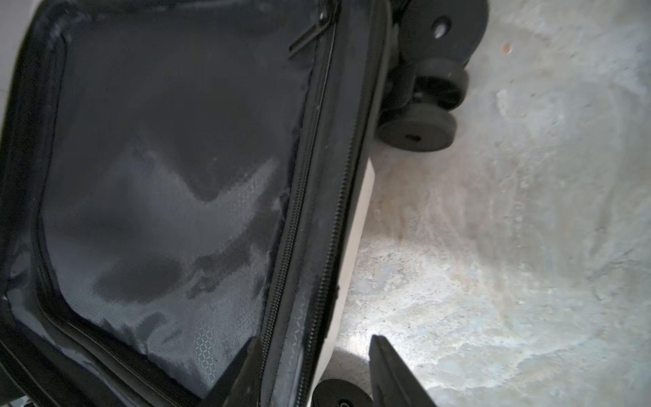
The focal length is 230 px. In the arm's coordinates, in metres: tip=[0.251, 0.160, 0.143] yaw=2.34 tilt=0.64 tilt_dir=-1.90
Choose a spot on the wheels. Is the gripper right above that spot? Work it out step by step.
Wheels: pixel (419, 131)
Spot straight below the gripper: (362, 285)
Error right in the image: about 0.050 m
Error up in the image: about 0.115 m
Image right, in the arm's axes = (cos(yaw), sin(yaw)) = (cos(2.34), sin(2.34)) = (-0.696, 0.718)
Image up, in the arm's axes = (-sin(yaw), cos(yaw)) = (-0.718, -0.696)
Move = error right * image right + error up * image up = 0.050 * (-0.696, 0.718) + 0.115 * (-0.718, -0.696) = (-0.117, -0.044) m
New position = tip + move = (0.251, 0.160) + (-0.117, -0.044) = (0.134, 0.116) m
Length of the move = sqrt((-0.117)^2 + (-0.044)^2) = 0.125 m
Lined up (within 0.02 m)? 0.125 >= 0.02, so no
